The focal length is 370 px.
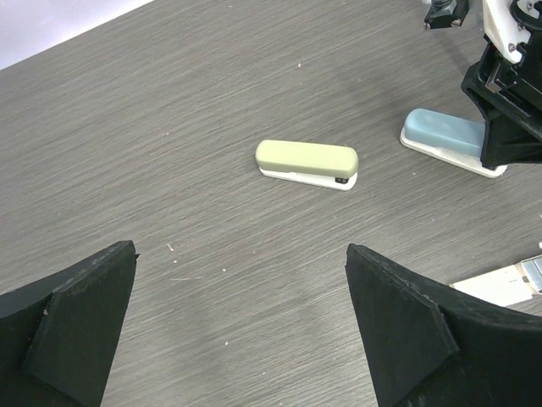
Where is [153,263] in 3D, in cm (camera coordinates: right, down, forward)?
(-13.0, 6.6, 39.5)

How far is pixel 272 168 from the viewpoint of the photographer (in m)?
0.389

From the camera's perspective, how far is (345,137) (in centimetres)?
42.0

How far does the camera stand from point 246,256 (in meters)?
0.386

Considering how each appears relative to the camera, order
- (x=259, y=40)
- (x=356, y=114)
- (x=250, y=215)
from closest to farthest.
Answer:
(x=250, y=215) < (x=356, y=114) < (x=259, y=40)

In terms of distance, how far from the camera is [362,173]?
403 mm

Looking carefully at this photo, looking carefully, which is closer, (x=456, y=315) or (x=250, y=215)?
(x=456, y=315)

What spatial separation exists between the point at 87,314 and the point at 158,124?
15.35 inches

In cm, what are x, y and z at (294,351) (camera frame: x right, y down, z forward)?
(2.2, 14.1, 35.1)

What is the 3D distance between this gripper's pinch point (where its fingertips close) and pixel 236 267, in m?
0.241

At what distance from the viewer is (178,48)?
0.494 metres

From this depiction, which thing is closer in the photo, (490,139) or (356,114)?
(490,139)

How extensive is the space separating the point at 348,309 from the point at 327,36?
1.097 ft

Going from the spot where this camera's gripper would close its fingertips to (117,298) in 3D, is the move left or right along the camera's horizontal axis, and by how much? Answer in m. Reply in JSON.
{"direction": "left", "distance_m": 0.040}

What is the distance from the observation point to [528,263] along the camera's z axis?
13.75 inches

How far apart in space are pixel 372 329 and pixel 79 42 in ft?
1.916

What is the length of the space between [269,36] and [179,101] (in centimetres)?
14.7

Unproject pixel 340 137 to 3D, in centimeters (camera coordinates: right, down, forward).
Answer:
(7.7, -7.4, 42.1)

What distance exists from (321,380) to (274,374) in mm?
43

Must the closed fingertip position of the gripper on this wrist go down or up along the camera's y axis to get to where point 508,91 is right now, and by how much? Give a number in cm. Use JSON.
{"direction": "up", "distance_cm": 9.7}

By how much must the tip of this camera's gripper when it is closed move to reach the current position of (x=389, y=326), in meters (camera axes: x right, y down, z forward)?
(0.047, 0.017, -0.042)

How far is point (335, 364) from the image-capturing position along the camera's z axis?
1.126ft

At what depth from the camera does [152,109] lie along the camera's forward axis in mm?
465

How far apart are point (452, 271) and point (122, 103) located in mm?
437

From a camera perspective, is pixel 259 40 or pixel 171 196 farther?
pixel 259 40

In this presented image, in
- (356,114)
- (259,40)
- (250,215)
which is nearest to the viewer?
(250,215)

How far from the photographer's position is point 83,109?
0.478m
